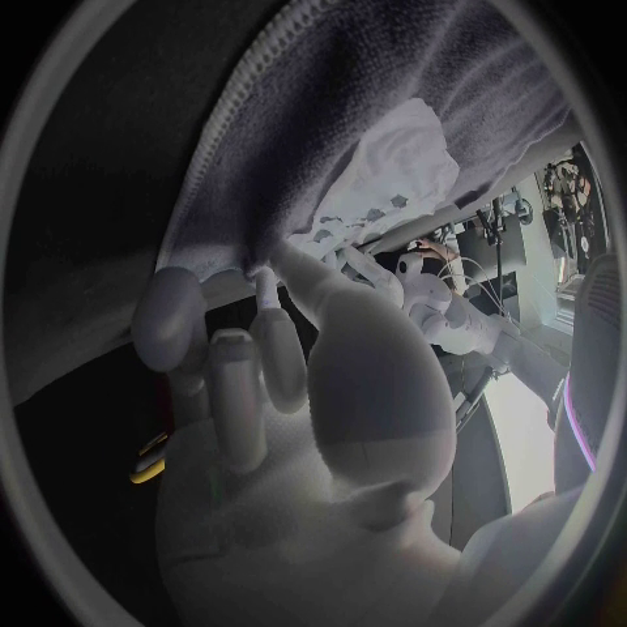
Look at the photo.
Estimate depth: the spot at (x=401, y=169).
9.7 cm

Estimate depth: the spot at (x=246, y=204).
8.3 cm

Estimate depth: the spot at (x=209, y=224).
8.4 cm

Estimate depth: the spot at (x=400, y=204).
16.6 cm

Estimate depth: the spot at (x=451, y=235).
96.9 cm

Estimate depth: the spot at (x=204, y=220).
7.8 cm

